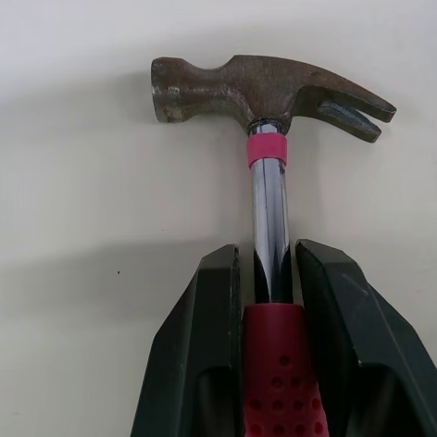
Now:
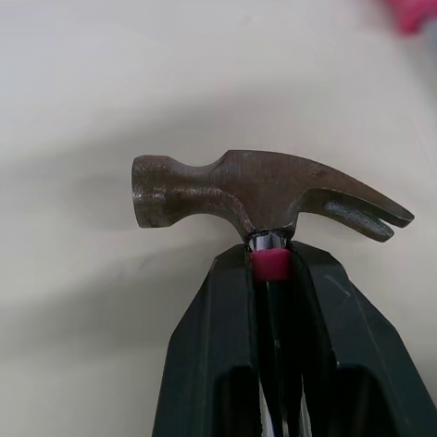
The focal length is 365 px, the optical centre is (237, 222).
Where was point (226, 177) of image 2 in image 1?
moved
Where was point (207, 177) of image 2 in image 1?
moved
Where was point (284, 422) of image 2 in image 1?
moved
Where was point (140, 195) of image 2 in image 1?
moved
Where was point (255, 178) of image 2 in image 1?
moved
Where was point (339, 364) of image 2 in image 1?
on the gripper
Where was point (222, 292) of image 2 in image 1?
on the gripper
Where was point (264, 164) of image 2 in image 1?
moved
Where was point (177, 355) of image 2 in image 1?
on the gripper
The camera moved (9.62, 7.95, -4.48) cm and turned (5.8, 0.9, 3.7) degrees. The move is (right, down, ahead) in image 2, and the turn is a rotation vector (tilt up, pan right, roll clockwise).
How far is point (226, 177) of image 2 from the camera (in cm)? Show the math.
Match in image 1: it moved, so can't triangulate
Depth ≈ 9.6 cm
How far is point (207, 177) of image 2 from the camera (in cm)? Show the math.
Match in image 1: it moved, so can't triangulate
Depth ≈ 9.6 cm
